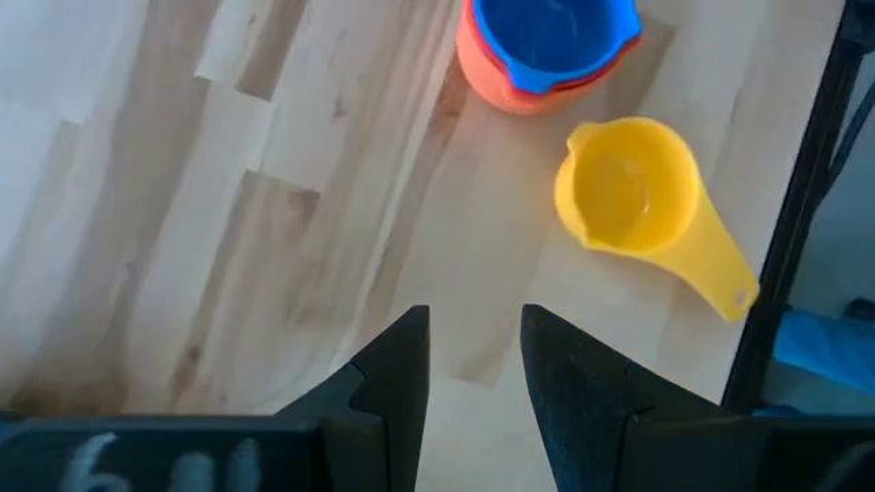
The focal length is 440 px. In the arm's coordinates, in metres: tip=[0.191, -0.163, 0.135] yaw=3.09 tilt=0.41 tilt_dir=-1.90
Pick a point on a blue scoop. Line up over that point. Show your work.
Blue scoop: at (554, 38)
Going straight down, the gripper lands at: (428, 293)
Gap right in the image: about 0.066 m
Gap up in the image: about 0.140 m
Image right, in the arm's axes = (cos(yaw), sin(yaw)) = (cos(3.09), sin(3.09)) = (-0.999, 0.052)
Image up, in the arm's axes = (-sin(yaw), cos(yaw)) = (-0.052, -0.999)
Move = gap right * image right + gap up * image up = 0.066 * (-0.999, 0.052) + 0.140 * (-0.052, -0.999) = (-0.073, -0.136) m
New position = tip + move = (0.191, -0.163) + (-0.073, -0.136) = (0.118, -0.299) m
Distance to move = sqrt((-0.073)^2 + (-0.136)^2) = 0.154 m
Lined up already (within 0.02 m)? 0.154 >= 0.02, so no
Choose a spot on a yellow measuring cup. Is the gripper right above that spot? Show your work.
Yellow measuring cup: at (633, 202)
Going straight down, the gripper lands at: (428, 293)
Gap right in the image: about 0.117 m
Gap up in the image: about 0.052 m
Image right, in the arm's axes = (cos(yaw), sin(yaw)) = (cos(3.09), sin(3.09)) = (-0.999, 0.052)
Image up, in the arm's axes = (-sin(yaw), cos(yaw)) = (-0.052, -0.999)
Move = gap right * image right + gap up * image up = 0.117 * (-0.999, 0.052) + 0.052 * (-0.052, -0.999) = (-0.120, -0.046) m
New position = tip + move = (0.191, -0.163) + (-0.120, -0.046) = (0.071, -0.209) m
Distance to move = sqrt((-0.120)^2 + (-0.046)^2) = 0.129 m
Lined up (within 0.02 m)? 0.129 >= 0.02, so no
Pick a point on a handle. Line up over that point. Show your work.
Handle: at (703, 258)
Going straight down, the gripper lands at: (428, 293)
Gap right in the image: about 0.143 m
Gap up in the image: about 0.019 m
Image right, in the arm's axes = (cos(yaw), sin(yaw)) = (cos(3.09), sin(3.09)) = (-0.999, 0.052)
Image up, in the arm's axes = (-sin(yaw), cos(yaw)) = (-0.052, -0.999)
Move = gap right * image right + gap up * image up = 0.143 * (-0.999, 0.052) + 0.019 * (-0.052, -0.999) = (-0.144, -0.012) m
New position = tip + move = (0.191, -0.163) + (-0.144, -0.012) = (0.047, -0.175) m
Distance to move = sqrt((-0.144)^2 + (-0.012)^2) = 0.144 m
Lined up already (within 0.02 m)? 0.144 >= 0.02, so no
